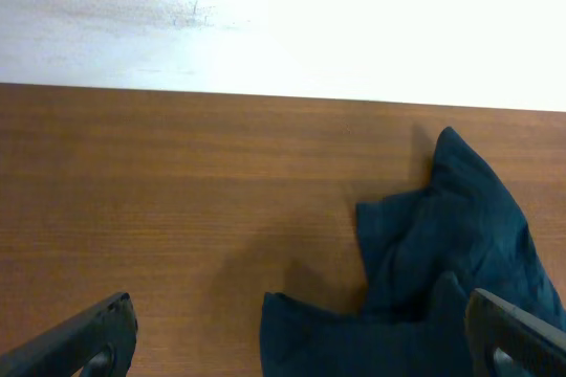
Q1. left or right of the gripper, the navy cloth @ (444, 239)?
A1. Right

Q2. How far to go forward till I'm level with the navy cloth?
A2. 0.289 metres

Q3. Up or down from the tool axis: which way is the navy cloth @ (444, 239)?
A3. Down

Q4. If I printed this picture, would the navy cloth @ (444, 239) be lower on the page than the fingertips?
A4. No

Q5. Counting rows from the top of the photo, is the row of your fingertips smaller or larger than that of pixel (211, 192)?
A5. Larger

